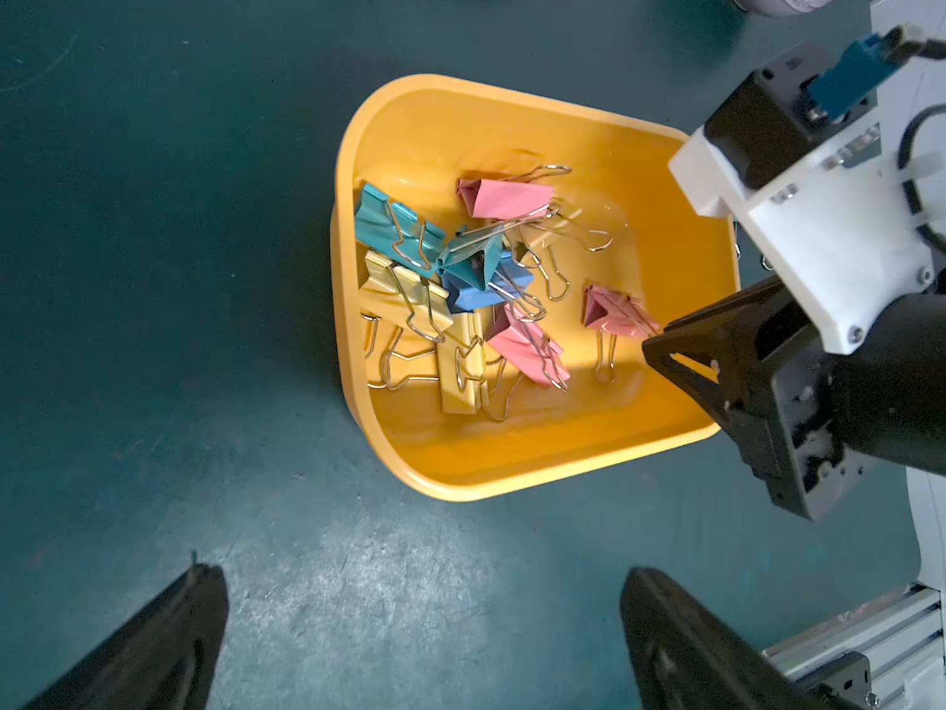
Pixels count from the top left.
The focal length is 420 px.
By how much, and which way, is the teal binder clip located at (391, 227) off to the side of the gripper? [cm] left by 1.8 cm
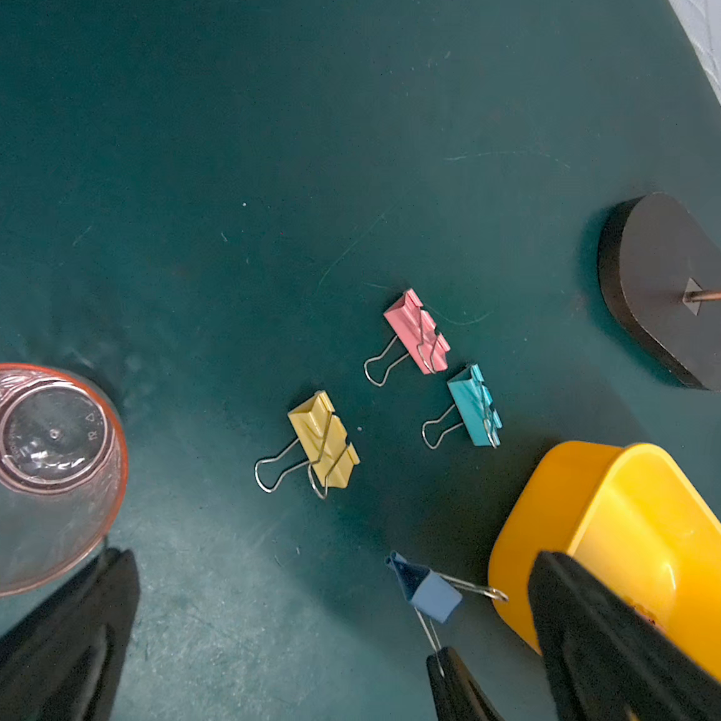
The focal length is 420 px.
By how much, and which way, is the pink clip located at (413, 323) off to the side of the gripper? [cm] right by 5.1 cm
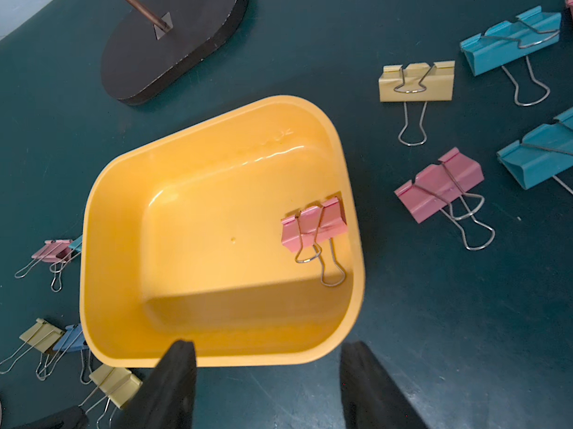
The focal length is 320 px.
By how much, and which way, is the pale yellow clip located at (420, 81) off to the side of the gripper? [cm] right by 11.4 cm
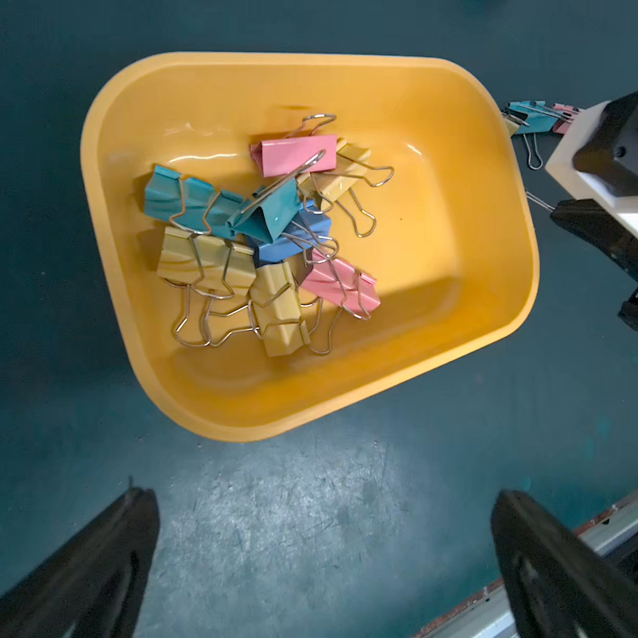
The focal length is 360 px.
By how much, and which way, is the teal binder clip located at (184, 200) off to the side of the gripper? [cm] left by 7.8 cm
